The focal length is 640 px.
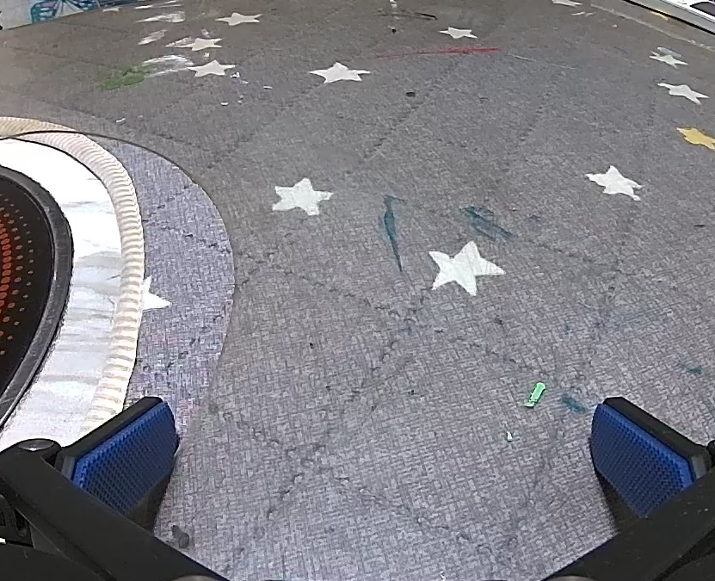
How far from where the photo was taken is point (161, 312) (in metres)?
0.201

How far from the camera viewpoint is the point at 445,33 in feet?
1.296

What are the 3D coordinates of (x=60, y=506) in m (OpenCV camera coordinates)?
(-0.039, 0.028, 0.074)

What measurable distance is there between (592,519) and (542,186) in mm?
148

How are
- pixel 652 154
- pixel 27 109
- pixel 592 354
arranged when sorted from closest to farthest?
1. pixel 592 354
2. pixel 652 154
3. pixel 27 109

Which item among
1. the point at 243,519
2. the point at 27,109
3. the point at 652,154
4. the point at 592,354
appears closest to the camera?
the point at 243,519

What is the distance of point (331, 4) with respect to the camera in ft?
1.461

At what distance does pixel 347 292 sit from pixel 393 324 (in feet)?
0.068

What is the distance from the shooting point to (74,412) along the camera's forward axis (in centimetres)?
17.3

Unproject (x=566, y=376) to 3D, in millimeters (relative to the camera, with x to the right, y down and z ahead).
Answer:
(59, 25, 175)

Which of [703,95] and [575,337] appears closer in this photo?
[575,337]

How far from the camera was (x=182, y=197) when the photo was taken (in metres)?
0.249

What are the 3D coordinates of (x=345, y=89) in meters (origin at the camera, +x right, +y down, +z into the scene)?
(-0.007, -0.104, 0.323)

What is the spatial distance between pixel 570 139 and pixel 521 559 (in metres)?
0.207

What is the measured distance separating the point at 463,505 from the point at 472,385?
39mm

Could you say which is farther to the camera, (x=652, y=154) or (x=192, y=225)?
(x=652, y=154)

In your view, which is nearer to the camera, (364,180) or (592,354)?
(592,354)

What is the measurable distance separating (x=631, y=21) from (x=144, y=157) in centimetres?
38.1

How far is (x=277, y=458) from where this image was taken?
0.159 meters

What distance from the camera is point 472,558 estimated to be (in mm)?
136

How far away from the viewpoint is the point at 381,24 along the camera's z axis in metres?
0.406

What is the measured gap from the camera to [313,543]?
0.141 metres

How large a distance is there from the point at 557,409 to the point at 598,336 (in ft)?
0.109
